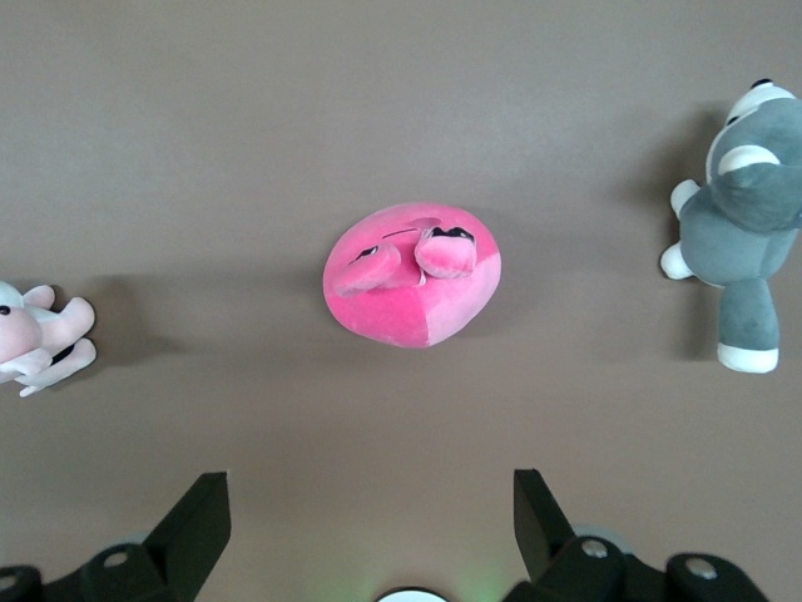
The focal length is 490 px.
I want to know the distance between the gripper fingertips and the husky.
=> 44.6 cm.
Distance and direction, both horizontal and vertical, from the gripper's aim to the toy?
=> 2.2 cm right, then 5.4 cm up.
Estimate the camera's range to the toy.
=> 42.9 cm.
